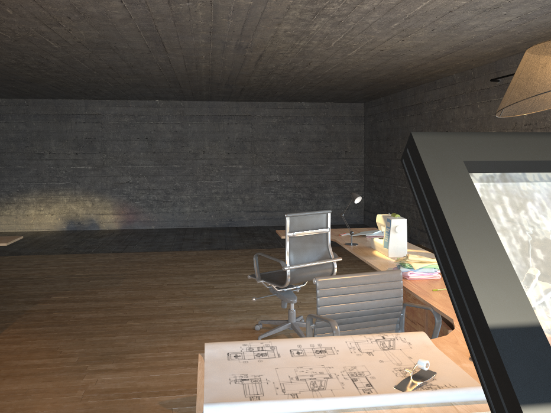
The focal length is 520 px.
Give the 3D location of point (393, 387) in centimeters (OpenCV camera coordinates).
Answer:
(36, 55, 165)

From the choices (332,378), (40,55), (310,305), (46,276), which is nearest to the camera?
(332,378)

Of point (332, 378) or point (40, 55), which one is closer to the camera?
point (332, 378)

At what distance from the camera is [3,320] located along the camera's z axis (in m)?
4.68

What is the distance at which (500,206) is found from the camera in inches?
710

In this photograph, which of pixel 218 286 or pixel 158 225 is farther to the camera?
pixel 158 225

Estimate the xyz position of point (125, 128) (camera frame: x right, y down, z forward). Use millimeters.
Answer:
(-3021, -1569, 10427)

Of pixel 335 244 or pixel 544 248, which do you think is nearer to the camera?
pixel 335 244

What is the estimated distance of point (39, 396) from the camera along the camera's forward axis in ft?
10.7

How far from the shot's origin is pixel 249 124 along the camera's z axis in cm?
1074

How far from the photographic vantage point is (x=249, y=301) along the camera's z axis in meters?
5.21

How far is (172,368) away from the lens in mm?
3635

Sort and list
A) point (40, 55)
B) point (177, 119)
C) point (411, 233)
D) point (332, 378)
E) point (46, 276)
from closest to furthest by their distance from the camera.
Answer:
point (332, 378), point (40, 55), point (46, 276), point (411, 233), point (177, 119)

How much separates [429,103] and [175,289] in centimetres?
466

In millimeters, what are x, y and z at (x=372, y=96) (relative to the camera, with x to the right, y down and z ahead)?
(1819, -2065, 9597)

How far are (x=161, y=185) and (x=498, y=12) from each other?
7.98m

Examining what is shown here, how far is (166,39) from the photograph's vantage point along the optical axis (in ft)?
15.7

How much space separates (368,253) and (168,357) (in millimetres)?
1602

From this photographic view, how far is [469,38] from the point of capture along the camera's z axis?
471cm

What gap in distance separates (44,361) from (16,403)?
61 cm

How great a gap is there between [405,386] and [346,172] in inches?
378

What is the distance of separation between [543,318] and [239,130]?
40.3 ft

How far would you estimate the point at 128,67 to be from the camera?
6324 millimetres
